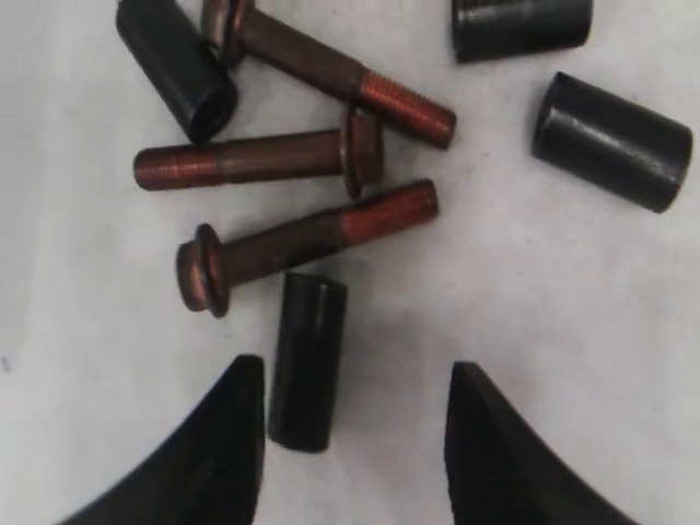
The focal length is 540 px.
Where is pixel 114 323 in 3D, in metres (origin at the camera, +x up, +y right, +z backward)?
(-0.024, -0.069, -0.158)

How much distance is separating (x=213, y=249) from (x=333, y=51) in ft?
0.203

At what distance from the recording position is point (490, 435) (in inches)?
3.56

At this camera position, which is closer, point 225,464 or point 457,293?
point 225,464

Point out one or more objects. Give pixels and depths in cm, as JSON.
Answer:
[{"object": "black sleeve", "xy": [308, 362], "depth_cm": 13.9}]

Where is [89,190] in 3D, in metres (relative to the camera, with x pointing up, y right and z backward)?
(0.014, -0.077, -0.159)

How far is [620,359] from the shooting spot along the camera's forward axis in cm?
14.7

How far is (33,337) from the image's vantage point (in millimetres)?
159

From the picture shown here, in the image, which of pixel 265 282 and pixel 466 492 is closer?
pixel 466 492

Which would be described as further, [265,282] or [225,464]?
[265,282]

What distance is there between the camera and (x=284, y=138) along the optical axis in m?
0.149

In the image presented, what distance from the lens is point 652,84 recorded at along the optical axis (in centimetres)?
14.9

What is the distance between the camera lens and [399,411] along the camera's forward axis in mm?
151

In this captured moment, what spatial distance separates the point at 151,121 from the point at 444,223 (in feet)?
0.297

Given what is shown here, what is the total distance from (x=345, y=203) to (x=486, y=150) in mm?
42

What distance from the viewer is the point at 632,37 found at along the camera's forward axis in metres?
0.150

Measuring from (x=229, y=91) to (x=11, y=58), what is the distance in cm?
6.9

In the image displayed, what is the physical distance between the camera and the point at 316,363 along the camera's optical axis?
5.47 inches
